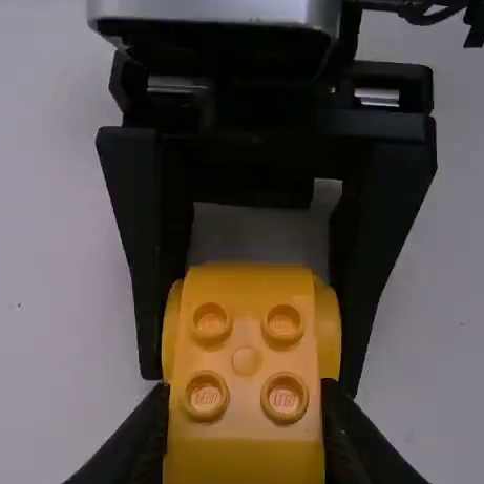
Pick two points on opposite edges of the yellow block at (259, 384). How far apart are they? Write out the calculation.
True size ≈ 3.1 cm
Endpoints: (171, 384), (319, 384)
Size in pixels = 319 - 171 = 148 px
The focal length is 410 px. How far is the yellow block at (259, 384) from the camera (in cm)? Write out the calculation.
Distance = focal length · true size / size in pixels = 410 · 3.1 / 148 = 8.6 cm
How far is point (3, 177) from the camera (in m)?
0.203
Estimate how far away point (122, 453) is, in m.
0.062
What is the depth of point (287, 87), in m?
0.116
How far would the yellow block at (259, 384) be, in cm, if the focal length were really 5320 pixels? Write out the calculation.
Distance = focal length · true size / size in pixels = 5320 · 3.1 / 148 = 111.4 cm
